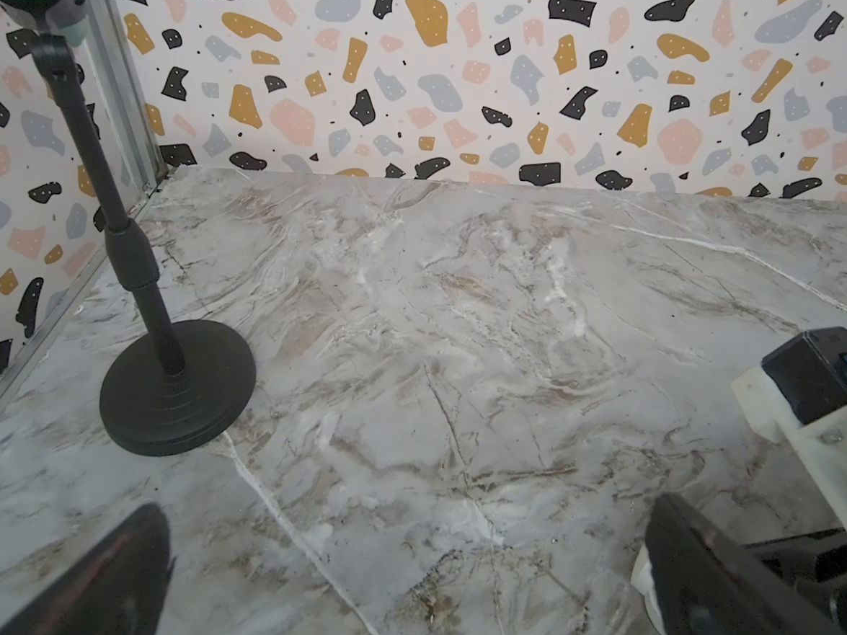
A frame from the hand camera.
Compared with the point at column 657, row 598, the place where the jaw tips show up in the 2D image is higher.
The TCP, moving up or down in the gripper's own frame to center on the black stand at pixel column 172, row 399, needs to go 16.6 cm down.
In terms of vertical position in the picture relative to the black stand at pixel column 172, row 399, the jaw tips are further down.
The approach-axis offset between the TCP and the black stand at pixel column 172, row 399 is 22.2 cm.
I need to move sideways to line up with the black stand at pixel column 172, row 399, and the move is 17.3 cm to the left.
